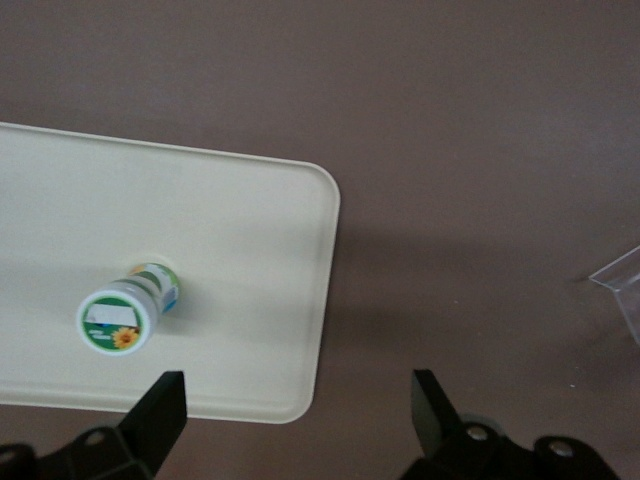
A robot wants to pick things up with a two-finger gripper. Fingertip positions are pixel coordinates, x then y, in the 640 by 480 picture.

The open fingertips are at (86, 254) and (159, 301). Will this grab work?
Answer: No

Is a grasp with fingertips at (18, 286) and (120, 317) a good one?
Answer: No

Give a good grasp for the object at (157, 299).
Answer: [[95, 275], [164, 339]]

